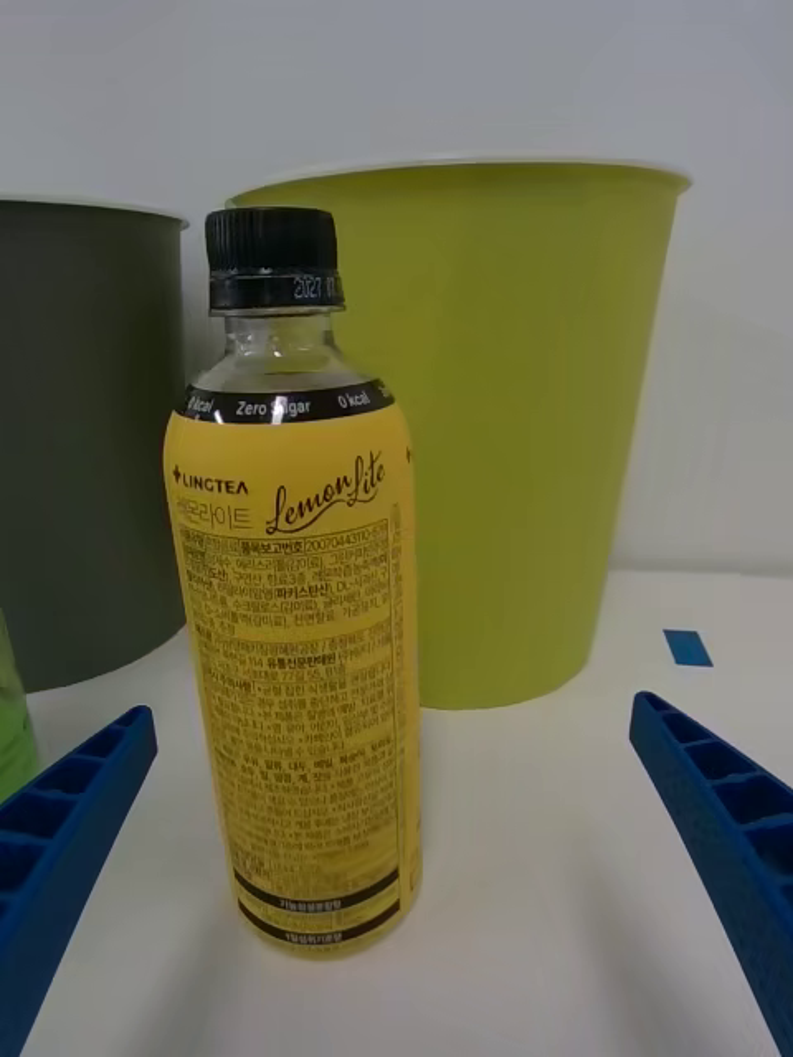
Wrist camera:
Q: How is the yellow-labelled bottle positioned relative to the camera? Give its x, y, z in inches, where the axes are x right, y up, z backward.
A: -0.9, -0.6, -5.9
